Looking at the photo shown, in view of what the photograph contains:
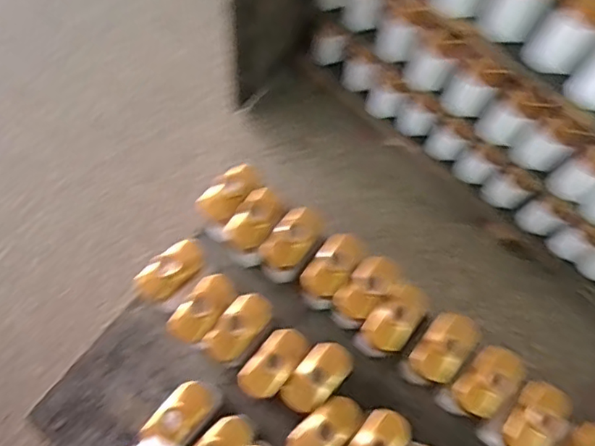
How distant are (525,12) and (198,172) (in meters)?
0.721

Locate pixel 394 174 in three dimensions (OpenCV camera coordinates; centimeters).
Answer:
(20.1, -10.0, 114.2)

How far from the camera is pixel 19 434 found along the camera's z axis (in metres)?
1.031

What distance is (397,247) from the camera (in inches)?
44.88

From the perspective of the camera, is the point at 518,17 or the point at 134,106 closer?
the point at 518,17

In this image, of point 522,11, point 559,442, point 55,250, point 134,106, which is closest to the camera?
point 522,11

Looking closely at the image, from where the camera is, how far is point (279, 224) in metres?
0.925

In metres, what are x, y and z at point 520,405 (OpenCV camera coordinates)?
(0.336, 0.276, 0.831)

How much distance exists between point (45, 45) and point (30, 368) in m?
0.759

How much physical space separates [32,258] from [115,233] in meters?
0.175

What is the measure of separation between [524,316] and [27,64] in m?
1.230

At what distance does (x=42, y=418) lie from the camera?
964 mm

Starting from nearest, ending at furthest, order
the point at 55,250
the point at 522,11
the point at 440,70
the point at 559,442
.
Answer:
the point at 522,11 < the point at 559,442 < the point at 440,70 < the point at 55,250

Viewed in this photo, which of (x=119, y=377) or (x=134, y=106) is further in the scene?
(x=134, y=106)

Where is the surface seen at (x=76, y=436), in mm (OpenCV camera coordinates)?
(-381, 369, 949)

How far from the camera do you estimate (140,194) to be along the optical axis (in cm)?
118.9

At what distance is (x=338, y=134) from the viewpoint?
1.208 meters

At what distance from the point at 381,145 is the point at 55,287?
0.728 metres

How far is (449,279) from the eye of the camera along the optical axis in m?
1.124

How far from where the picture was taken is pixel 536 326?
43.04 inches

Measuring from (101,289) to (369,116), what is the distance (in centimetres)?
65.8

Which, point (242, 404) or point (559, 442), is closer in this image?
point (559, 442)

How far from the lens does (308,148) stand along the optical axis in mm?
1225
